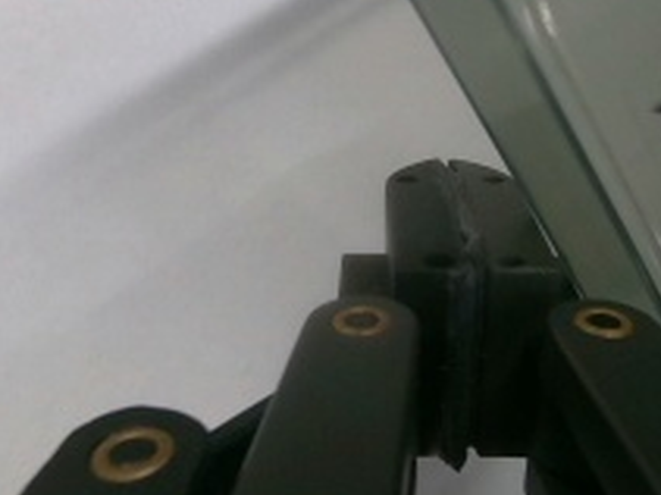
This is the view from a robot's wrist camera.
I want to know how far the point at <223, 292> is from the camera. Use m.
0.117 metres
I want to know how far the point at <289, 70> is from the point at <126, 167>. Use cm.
3.6 centimetres
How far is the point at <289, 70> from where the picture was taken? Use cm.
13.5 centimetres
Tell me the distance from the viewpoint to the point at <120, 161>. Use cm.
12.5 centimetres
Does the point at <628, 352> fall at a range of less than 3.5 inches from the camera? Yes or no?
Yes
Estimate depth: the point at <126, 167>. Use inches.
4.9 inches
